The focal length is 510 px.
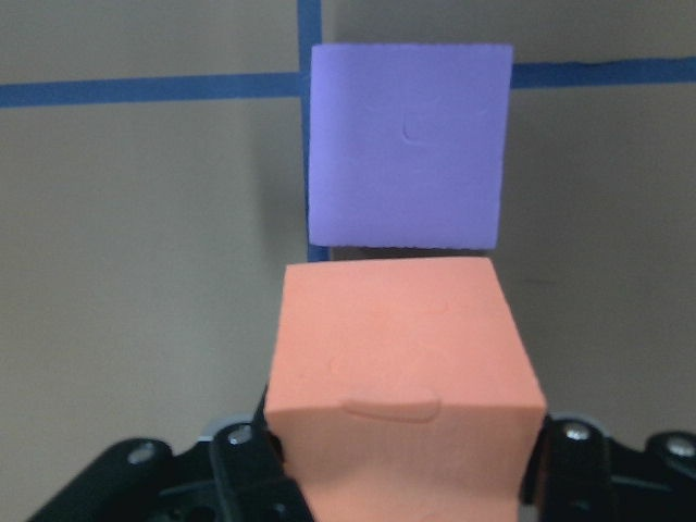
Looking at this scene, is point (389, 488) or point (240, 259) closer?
point (389, 488)

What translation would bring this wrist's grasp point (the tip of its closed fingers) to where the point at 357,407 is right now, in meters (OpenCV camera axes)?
(-0.011, -0.006, -0.048)

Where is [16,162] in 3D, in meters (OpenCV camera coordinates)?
(-0.150, -0.043, 0.224)

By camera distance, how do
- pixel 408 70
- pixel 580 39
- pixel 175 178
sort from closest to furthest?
pixel 408 70 < pixel 580 39 < pixel 175 178

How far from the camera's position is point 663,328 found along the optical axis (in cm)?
22.1

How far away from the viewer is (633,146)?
20.6 centimetres

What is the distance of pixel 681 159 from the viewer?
206mm

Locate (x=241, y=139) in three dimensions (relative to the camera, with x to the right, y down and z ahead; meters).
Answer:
(-0.049, -0.051, 0.216)

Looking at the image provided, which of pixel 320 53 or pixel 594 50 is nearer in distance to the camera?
pixel 320 53

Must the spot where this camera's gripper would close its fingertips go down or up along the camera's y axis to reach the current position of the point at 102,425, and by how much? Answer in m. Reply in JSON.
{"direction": "down", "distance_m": 0.043}

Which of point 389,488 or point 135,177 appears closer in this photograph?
point 389,488

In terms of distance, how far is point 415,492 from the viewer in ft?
0.395

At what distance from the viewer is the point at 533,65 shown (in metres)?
0.203

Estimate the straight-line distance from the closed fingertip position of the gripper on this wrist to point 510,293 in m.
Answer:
0.087

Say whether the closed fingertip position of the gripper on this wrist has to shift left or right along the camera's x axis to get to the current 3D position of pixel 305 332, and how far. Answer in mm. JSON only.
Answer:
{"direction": "left", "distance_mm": 25}

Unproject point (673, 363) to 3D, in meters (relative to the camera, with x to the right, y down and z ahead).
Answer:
(0.140, 0.046, 0.223)

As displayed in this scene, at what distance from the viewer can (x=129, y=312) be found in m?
0.235

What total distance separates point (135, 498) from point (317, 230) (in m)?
0.094

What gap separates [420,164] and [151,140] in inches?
4.99

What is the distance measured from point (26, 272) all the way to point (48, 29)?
107 mm

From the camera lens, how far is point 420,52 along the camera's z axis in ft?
0.483

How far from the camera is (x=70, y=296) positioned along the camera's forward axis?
9.26 inches

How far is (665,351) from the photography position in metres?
0.223

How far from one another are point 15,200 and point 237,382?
12.9 centimetres

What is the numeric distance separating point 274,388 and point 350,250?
111mm

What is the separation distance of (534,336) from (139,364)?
0.182 metres

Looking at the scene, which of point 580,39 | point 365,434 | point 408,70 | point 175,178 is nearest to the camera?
point 365,434
